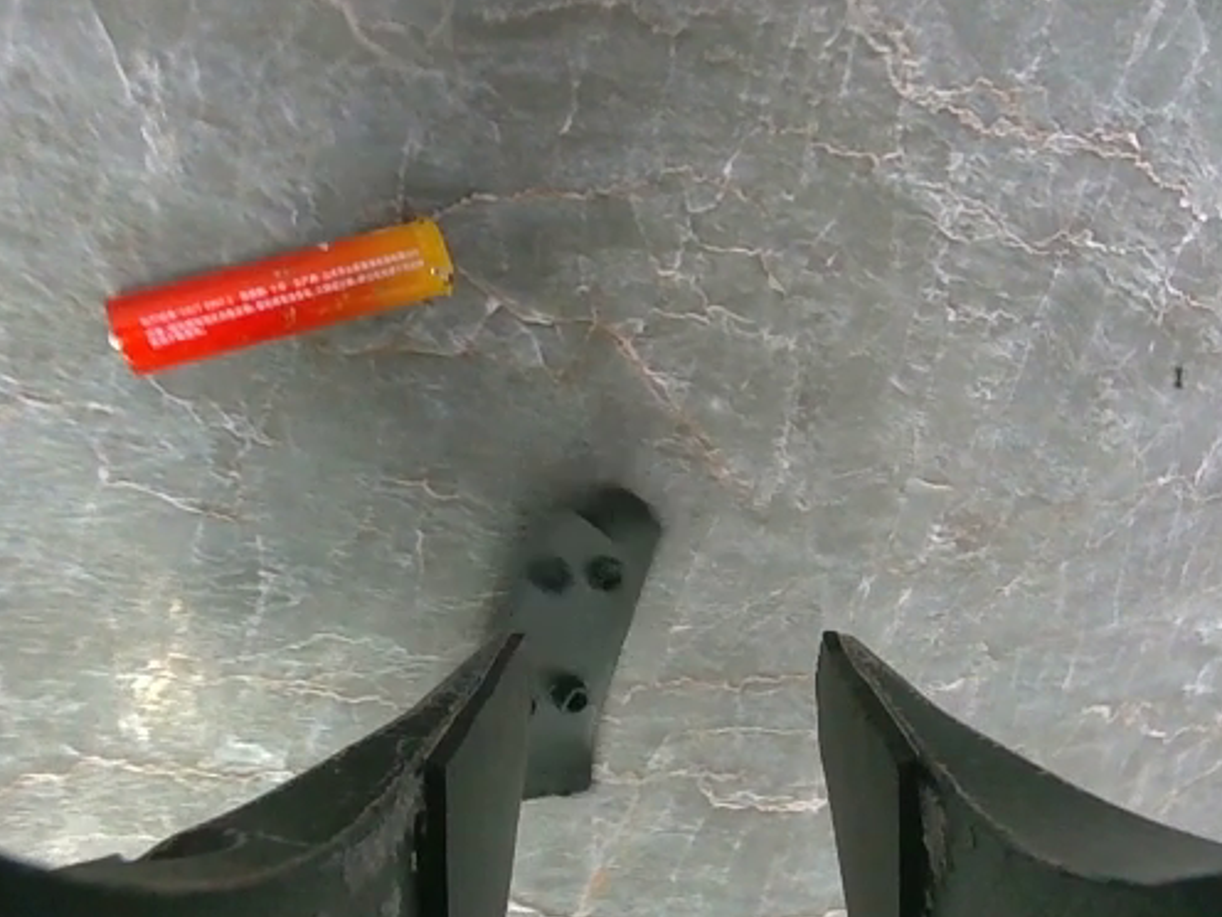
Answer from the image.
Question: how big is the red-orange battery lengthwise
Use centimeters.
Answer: 4 cm.

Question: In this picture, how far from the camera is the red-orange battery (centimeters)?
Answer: 12 cm.

